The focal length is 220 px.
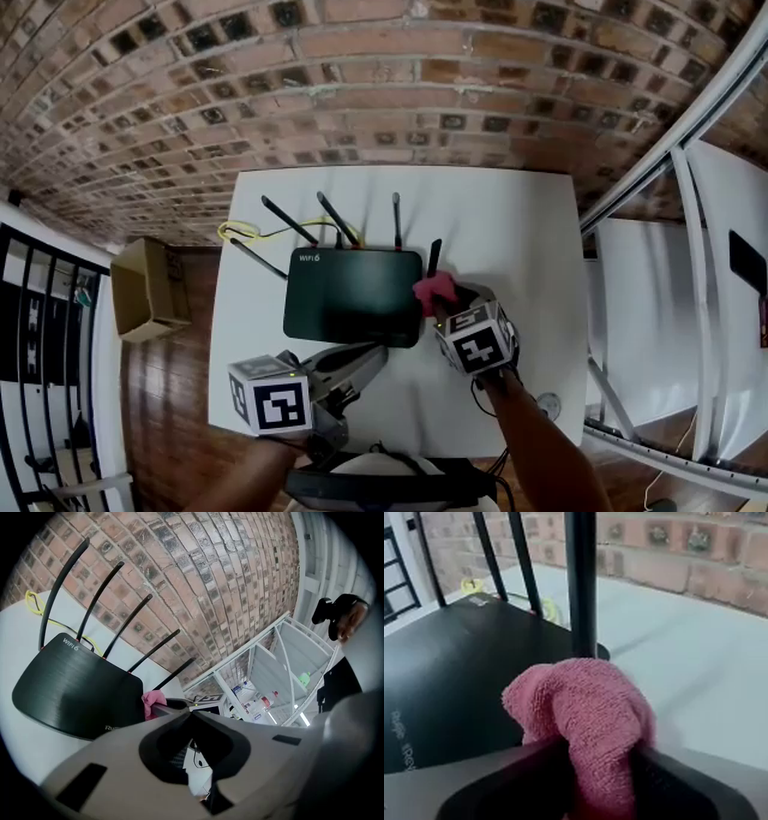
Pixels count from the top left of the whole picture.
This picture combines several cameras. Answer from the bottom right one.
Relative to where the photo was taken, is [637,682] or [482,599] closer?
[637,682]

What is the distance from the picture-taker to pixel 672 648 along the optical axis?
0.236 metres

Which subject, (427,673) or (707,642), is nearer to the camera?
(427,673)

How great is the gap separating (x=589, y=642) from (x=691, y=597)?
284 mm

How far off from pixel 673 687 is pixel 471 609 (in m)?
0.257

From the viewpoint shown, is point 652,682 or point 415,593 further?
point 415,593

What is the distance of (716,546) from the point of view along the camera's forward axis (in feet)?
0.787

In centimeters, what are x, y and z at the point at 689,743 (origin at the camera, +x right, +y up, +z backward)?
(8.4, -6.1, -15.7)

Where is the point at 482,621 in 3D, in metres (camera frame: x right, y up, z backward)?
(-0.107, 0.048, -0.247)

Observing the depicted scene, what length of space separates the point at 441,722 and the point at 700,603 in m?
0.340

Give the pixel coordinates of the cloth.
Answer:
[589, 724]

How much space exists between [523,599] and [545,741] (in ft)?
1.050

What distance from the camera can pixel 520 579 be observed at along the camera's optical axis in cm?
46.8

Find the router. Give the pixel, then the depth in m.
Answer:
[463, 671], 0.186 m

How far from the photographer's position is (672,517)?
0.257m

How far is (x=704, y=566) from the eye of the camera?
268mm

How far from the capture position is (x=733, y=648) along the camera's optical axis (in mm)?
218

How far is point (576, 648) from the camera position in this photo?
0.363 ft

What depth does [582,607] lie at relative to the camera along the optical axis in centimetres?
8.7
